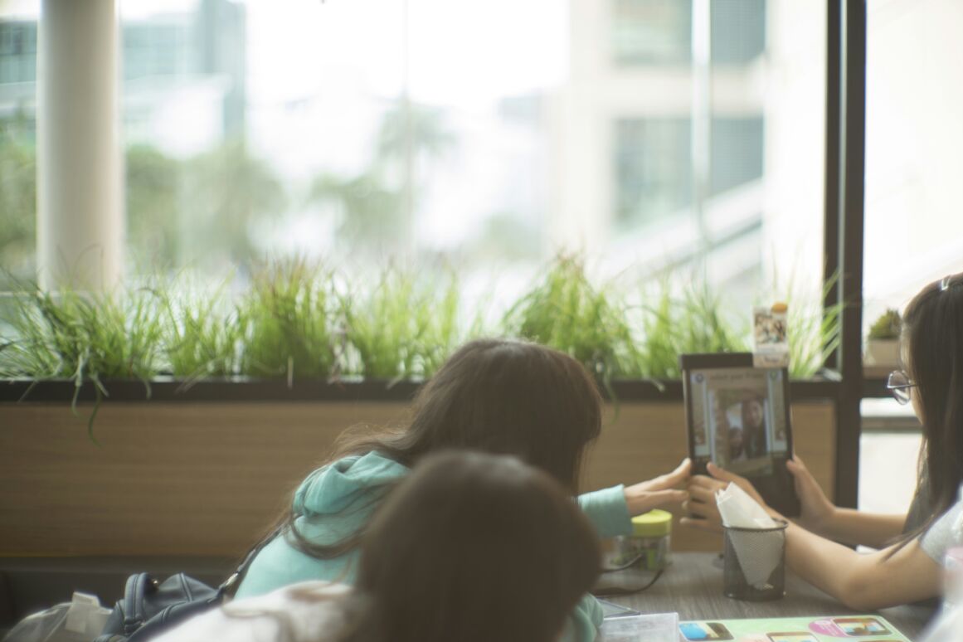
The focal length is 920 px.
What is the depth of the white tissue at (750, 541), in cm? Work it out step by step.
Edge pixels: (732, 481), (746, 600)
True size ≈ 20.8 cm
Size in pixels = sqrt((746 - 732)^2 + (600 - 481)^2) = 120 px
Distance = focal length * true size / size in pixels = 920 * 20.8 / 120 = 159.5 cm
